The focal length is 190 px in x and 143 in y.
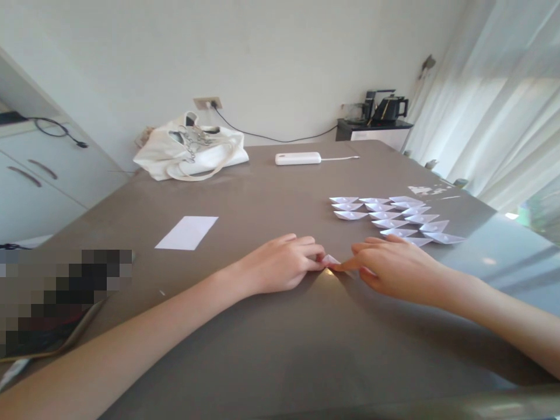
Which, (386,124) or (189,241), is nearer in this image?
(189,241)

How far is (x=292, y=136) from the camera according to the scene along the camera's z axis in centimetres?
128.2

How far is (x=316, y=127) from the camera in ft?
4.12

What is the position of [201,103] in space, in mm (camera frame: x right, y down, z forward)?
(-477, -869, 1211)

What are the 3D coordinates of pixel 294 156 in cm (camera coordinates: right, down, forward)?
(5.0, -23.1, 61.0)

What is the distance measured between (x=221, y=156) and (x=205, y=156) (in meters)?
0.05

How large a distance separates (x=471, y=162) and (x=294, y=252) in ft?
4.42

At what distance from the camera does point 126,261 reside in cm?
33.8

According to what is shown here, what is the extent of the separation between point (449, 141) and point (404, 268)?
4.670 ft

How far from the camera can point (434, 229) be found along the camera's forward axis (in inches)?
11.87

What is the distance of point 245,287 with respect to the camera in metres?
0.21

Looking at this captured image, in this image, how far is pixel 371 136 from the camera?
6.343 ft

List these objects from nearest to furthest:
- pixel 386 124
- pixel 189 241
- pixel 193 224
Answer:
pixel 189 241 → pixel 193 224 → pixel 386 124

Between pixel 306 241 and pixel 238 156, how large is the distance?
1.614 feet

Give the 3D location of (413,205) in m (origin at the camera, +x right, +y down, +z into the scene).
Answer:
(0.279, -0.012, 0.361)

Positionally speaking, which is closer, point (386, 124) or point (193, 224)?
point (193, 224)

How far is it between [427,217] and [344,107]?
128.9cm

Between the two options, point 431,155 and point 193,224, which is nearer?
point 193,224

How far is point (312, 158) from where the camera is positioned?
60.0cm

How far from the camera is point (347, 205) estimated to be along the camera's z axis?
1.244 ft

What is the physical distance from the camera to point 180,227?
0.39 m

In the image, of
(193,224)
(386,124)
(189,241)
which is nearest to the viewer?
(189,241)

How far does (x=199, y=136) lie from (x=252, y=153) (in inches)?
7.62
